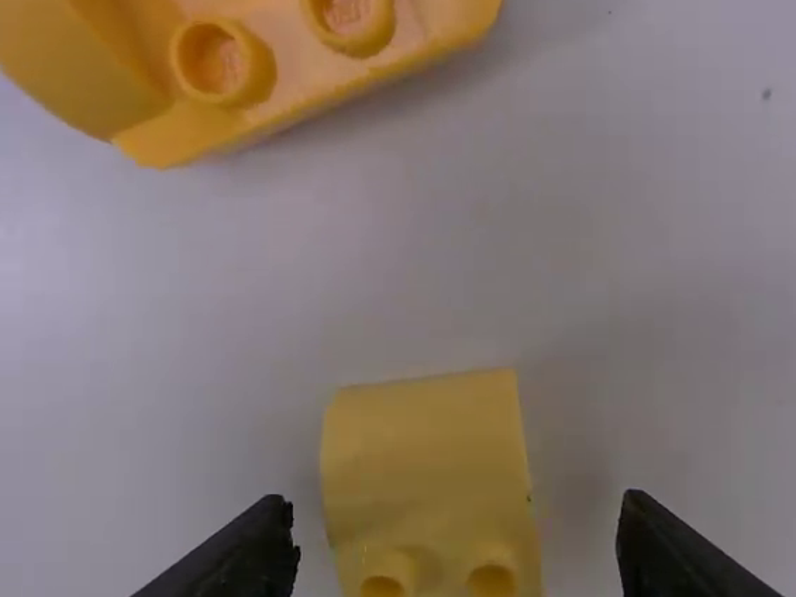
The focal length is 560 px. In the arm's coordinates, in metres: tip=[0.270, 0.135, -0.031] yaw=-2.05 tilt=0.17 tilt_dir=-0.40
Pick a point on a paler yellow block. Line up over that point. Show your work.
Paler yellow block: pixel (433, 537)
Going straight down, the gripper lands at: (456, 524)
Offset right in the image ~ -0.003 m
Offset up in the image ~ 0.010 m, after correcting for the viewing angle (in raw pixels, the point is below the landing spot)
Image right, in the arm's axes = (cos(yaw), sin(yaw)) = (cos(-2.05), sin(-2.05)) = (-0.461, -0.887)
Image up, in the arm's axes = (-sin(yaw), cos(yaw)) = (0.887, -0.461)
Move = offset right * image right + offset up * image up = -0.003 * (-0.461, -0.887) + 0.010 * (0.887, -0.461) = (0.010, -0.002) m
Goal = tip + move = (0.270, 0.135) + (0.010, -0.002) = (0.280, 0.133) m
Length of the move = sqrt(0.010**2 + (-0.002)**2) = 0.010 m
Lined up before the move (within 0.02 m)? 0.010 < 0.02, so yes
